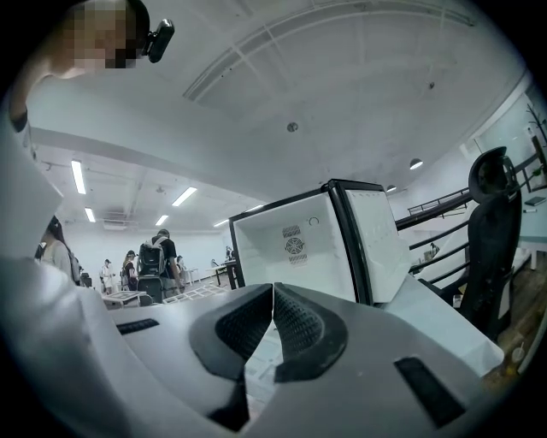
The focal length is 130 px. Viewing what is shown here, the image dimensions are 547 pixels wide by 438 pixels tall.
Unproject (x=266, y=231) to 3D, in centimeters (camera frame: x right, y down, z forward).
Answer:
(-4.1, 6.3, 66.4)

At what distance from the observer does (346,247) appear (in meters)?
0.374

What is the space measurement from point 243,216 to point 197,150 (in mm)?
1558

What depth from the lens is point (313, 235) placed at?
1.935ft

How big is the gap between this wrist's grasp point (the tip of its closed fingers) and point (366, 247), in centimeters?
34.7

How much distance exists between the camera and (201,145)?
148.1cm

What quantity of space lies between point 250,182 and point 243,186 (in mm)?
206

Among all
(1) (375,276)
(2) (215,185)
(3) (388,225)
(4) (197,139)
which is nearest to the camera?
(1) (375,276)

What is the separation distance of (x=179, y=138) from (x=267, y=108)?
1632mm

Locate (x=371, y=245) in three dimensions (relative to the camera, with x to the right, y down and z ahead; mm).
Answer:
(318, 85, 361)

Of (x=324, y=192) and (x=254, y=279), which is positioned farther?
(x=254, y=279)

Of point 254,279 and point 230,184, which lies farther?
point 230,184

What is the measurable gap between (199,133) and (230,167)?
2.220 ft

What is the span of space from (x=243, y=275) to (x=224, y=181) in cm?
170.6

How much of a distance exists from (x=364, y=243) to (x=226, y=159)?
2111mm

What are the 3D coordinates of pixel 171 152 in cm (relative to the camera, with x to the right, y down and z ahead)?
(-112.5, -72.8, 110.0)

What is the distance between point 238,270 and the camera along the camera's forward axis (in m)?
0.457

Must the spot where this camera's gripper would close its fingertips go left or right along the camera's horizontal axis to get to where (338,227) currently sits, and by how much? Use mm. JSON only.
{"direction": "right", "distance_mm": 211}

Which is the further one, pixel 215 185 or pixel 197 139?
pixel 215 185

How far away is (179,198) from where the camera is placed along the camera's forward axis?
309.4 cm

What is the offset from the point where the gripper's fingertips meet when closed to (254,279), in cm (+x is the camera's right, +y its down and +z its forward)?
(-7.5, 19.3, 39.1)

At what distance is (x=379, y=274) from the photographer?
297 millimetres

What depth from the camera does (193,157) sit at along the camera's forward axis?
136.0 centimetres

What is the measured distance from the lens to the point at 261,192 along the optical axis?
253.2 centimetres

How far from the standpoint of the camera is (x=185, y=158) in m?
1.252

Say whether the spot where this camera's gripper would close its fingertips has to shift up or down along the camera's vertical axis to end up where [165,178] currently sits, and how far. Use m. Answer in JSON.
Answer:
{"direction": "up", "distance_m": 0.968}

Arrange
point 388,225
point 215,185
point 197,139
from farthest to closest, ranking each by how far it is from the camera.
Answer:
point 215,185
point 197,139
point 388,225
